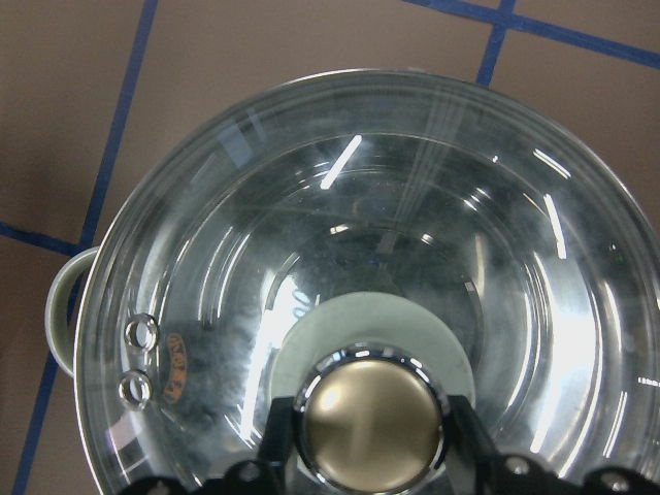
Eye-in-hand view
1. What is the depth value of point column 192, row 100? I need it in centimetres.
roughly 34.0 cm
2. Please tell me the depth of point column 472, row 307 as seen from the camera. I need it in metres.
roughly 0.249 m
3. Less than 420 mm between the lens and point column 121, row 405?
yes
